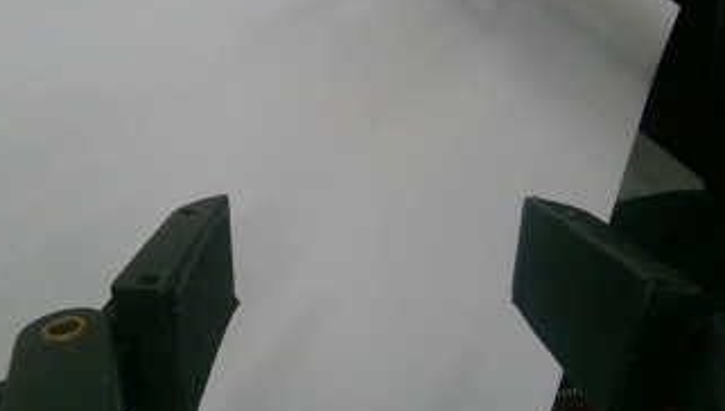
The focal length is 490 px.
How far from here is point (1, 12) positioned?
0.204 meters

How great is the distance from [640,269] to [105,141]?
7.37 inches

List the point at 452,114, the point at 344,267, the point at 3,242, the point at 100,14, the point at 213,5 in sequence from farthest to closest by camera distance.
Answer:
the point at 452,114 → the point at 213,5 → the point at 100,14 → the point at 344,267 → the point at 3,242

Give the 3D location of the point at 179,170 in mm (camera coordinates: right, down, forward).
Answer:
(-75, -14, 196)

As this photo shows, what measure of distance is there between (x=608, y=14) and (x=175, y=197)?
1.341 ft

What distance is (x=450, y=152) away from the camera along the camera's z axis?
0.266m

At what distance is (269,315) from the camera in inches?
7.00

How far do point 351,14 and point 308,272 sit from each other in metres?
0.177

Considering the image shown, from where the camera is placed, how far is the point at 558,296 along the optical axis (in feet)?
0.313

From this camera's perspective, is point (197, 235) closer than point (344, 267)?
Yes

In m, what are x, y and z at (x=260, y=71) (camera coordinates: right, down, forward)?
(-0.051, -0.067, 0.245)

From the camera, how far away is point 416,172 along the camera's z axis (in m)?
0.249

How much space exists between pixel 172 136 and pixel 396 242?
0.351 ft

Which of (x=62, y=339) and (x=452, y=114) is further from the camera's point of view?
(x=452, y=114)

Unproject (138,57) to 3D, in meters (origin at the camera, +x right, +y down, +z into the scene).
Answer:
(-0.103, -0.068, 0.220)

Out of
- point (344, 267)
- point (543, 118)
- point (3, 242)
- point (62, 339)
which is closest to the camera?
point (62, 339)

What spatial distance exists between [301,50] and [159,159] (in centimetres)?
10.7

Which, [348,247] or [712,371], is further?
[348,247]

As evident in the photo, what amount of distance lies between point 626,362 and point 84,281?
0.157 m

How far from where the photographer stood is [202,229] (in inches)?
3.54

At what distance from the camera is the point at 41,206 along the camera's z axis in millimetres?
166

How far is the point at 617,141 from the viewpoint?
336 mm

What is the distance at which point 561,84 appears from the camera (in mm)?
347
